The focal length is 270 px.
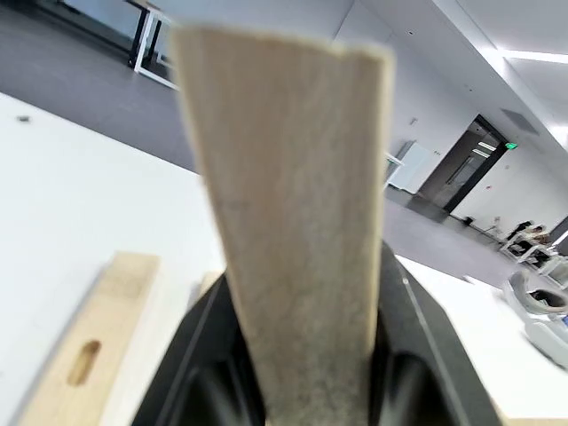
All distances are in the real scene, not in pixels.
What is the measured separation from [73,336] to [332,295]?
219 millimetres

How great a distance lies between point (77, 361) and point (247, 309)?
194 millimetres

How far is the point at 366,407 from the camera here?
0.200ft

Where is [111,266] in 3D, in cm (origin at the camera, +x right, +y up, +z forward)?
(-16.8, -3.6, 24.6)

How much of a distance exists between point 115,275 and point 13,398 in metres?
0.11

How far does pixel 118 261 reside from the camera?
255 millimetres

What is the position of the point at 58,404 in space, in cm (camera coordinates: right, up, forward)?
(-13.8, -10.3, 15.4)

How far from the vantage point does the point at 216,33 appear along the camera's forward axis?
38 mm

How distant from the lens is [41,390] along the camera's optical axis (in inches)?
6.12

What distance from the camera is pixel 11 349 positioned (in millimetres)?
165

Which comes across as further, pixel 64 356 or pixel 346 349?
pixel 64 356

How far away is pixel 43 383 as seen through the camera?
159 millimetres

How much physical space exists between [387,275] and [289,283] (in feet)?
0.08

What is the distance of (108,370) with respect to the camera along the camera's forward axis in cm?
18.2

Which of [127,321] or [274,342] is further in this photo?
[127,321]

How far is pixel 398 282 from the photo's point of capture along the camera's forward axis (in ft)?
0.20
